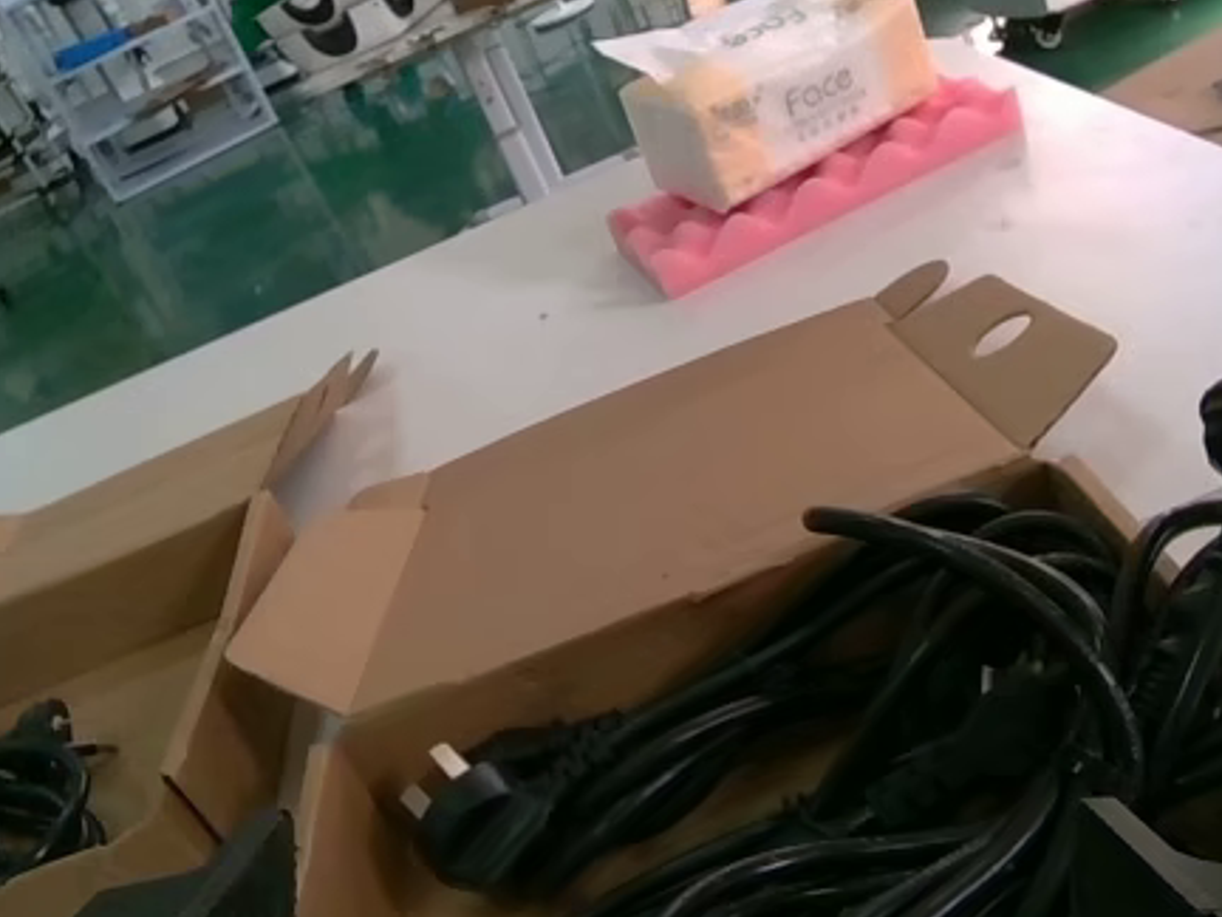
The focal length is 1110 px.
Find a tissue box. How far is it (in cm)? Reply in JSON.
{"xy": [762, 86], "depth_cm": 59.5}
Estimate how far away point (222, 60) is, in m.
5.572
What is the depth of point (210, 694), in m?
0.385
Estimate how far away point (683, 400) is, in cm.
49.7
